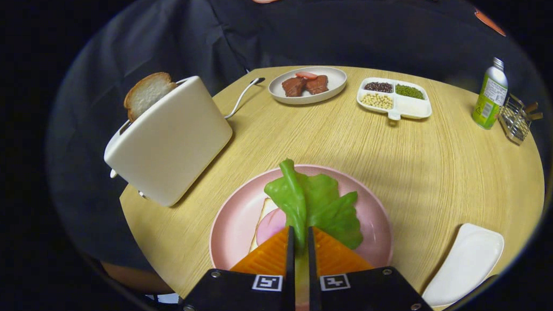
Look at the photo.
Query: closer one? the surface at (297,125) / the surface at (343,53)
Result: surface at (297,125)
Query: which one closer to camera, the white toaster or the surface at (158,208)?
Result: white toaster
Query: Locate a round pink plate and estimate the distance from the camera (cm).
Result: (232,226), 20.1 centimetres
Query: depth from camera for the surface at (170,93)
(Unit: cm) Just the number.
Result: 21.4
Query: Find the round wooden table. Give the pixel, then the depth in cm.
Result: (425,173), 18.0 centimetres
